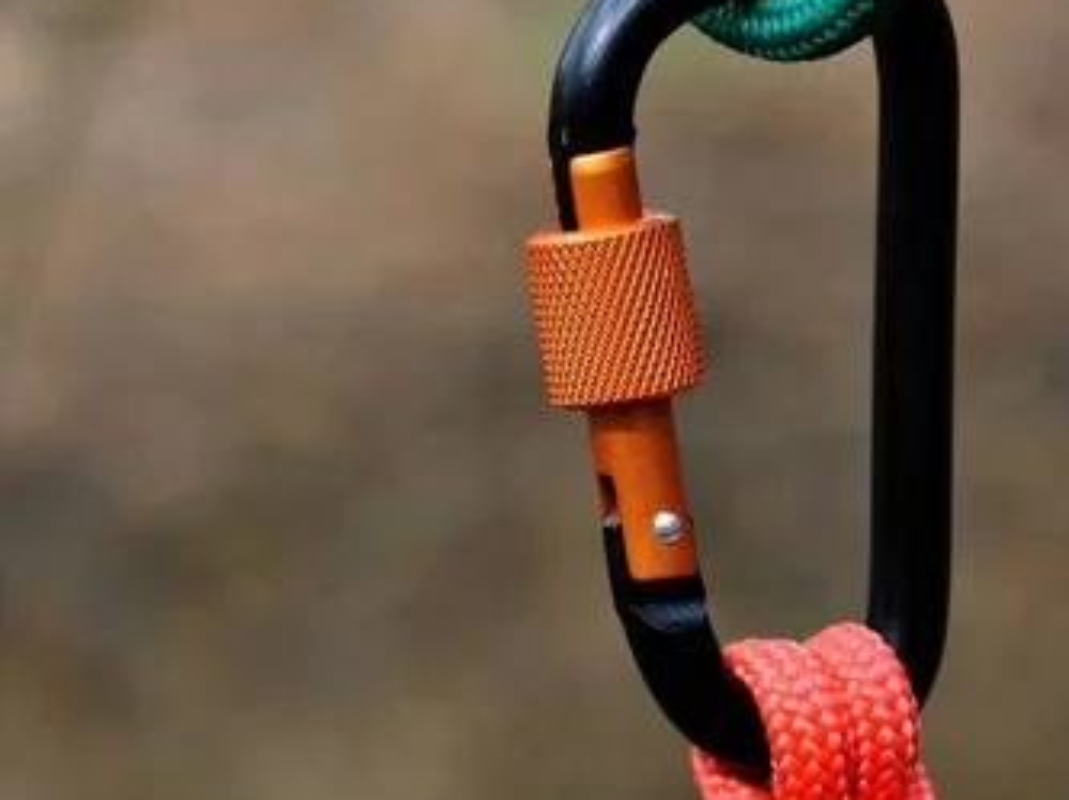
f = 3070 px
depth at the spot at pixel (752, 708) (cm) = 29
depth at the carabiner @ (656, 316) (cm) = 28
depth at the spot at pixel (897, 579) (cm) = 30
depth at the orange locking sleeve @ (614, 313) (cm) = 28
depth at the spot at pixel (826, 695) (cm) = 29
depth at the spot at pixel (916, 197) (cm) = 29
